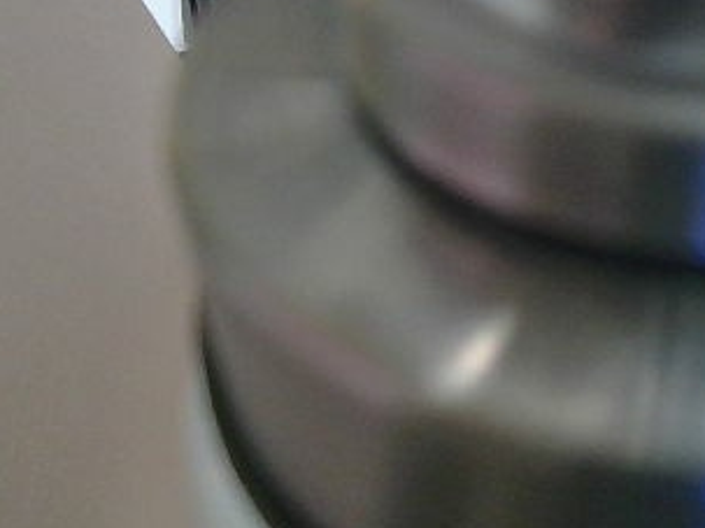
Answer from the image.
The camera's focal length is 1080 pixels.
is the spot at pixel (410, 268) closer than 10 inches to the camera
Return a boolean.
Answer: true
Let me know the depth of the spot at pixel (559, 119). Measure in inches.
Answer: 8.3 inches
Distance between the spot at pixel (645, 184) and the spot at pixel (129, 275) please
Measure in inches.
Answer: 12.5 inches
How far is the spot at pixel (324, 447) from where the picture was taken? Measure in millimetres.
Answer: 210 millimetres
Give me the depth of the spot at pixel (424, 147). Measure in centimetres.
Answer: 22.8 centimetres
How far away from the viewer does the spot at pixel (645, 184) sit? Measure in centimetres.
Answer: 20.6 centimetres
